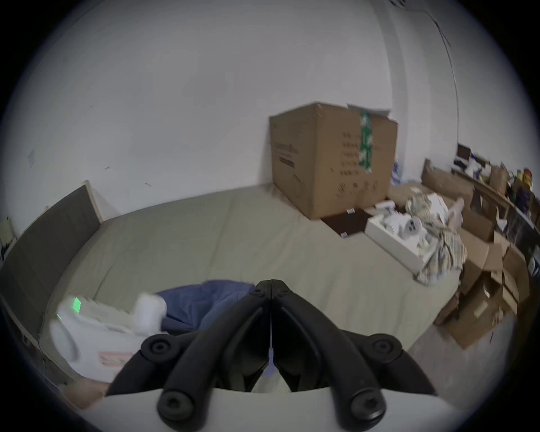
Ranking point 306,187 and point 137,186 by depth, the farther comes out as point 137,186.
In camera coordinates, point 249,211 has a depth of 31.1 inches.
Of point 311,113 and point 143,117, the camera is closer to point 311,113.
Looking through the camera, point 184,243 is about 22.5 inches away.
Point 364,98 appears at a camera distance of 40.4 inches.
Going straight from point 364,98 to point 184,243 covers 69.2 inches.
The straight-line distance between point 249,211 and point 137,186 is 34.6 inches.
